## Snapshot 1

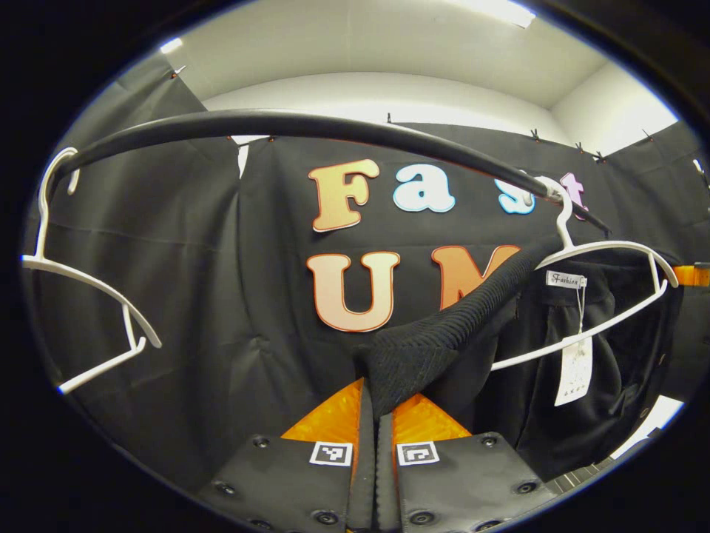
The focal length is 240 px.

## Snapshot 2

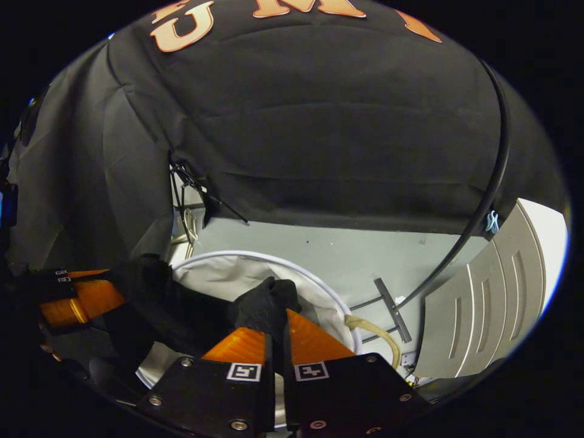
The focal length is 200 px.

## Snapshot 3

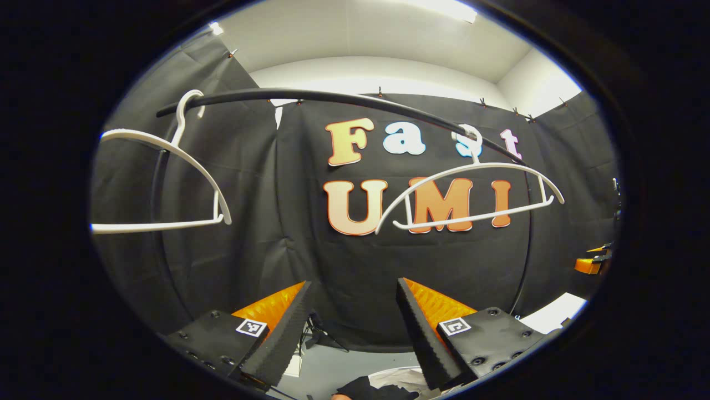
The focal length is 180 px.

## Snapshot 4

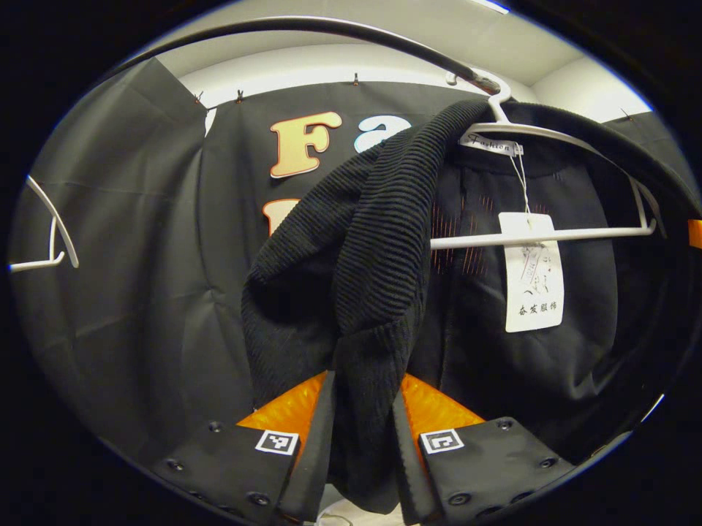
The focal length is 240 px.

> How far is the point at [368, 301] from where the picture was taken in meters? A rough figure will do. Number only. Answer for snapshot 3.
0.88
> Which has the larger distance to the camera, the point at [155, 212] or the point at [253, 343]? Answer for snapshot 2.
point at [155, 212]
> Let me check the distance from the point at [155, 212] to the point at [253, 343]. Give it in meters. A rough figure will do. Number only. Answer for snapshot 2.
0.83
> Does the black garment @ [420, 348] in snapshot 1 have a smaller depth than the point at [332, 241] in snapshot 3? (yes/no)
yes
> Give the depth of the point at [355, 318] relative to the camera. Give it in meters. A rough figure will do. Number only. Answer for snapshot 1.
0.87
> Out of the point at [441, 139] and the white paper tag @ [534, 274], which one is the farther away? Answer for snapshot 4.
white paper tag @ [534, 274]
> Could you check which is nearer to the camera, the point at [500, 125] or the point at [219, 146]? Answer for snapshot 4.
point at [500, 125]
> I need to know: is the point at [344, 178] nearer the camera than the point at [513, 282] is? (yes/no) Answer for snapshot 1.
no
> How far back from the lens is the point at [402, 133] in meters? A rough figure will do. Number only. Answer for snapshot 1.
0.13
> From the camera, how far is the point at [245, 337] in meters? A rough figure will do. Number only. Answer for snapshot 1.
0.86
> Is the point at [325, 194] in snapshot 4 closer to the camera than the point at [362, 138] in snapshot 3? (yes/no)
yes
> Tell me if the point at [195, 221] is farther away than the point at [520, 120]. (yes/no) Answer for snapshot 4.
yes
